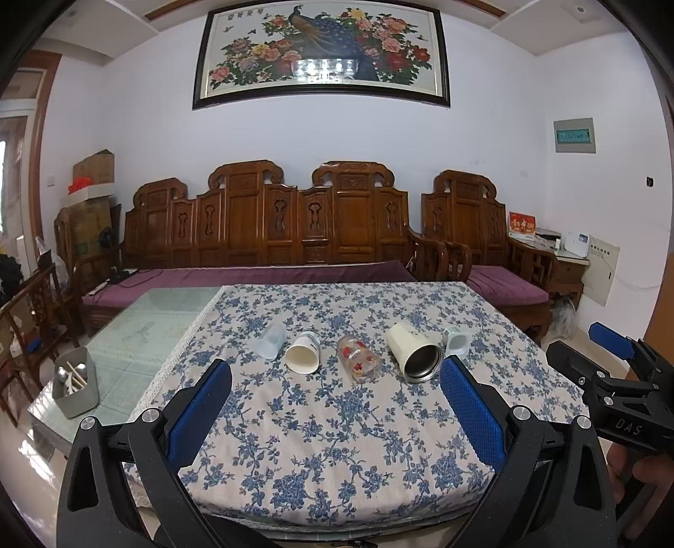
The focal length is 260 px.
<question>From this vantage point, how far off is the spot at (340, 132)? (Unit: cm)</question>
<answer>147.4</answer>
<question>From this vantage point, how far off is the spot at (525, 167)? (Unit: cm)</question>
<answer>151.7</answer>
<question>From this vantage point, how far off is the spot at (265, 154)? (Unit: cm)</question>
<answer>150.3</answer>
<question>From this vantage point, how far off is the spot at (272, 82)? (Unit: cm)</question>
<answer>130.3</answer>
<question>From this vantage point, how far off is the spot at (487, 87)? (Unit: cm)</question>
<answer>130.9</answer>
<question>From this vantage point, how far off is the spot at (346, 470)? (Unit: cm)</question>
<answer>31.3</answer>
